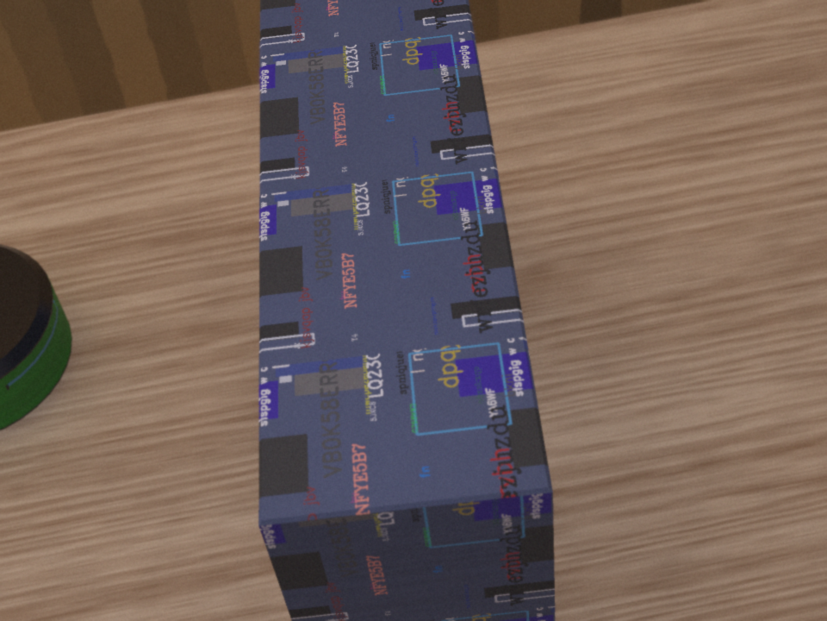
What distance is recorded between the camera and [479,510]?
25.1cm

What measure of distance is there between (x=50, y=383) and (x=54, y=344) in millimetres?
16

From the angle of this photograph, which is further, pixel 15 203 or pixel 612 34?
pixel 612 34

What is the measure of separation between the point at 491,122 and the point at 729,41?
0.420 ft

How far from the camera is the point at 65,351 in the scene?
1.754ft

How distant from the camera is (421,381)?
267mm

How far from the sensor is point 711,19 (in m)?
0.65

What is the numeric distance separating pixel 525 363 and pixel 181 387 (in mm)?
288

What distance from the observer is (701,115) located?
0.61m

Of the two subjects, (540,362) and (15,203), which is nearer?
(540,362)

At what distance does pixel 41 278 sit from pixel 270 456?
30.2cm

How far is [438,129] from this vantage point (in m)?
0.32

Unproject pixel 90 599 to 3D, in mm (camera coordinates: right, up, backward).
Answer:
(-117, -105, -470)

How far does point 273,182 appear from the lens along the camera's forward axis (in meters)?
0.31

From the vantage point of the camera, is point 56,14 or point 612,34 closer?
point 612,34

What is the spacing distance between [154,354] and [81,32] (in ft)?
1.07

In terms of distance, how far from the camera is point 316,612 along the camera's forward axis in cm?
27.7

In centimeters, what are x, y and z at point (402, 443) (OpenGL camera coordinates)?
(-0.2, -2.6, -25.7)

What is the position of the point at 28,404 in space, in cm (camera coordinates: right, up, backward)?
(-15.4, -3.7, -52.0)

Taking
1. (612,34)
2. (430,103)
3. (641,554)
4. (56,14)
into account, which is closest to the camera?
(430,103)

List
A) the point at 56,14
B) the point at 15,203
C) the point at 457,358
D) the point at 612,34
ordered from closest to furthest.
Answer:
1. the point at 457,358
2. the point at 15,203
3. the point at 612,34
4. the point at 56,14

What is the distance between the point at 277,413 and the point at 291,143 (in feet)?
0.27

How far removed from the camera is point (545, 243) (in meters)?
0.56
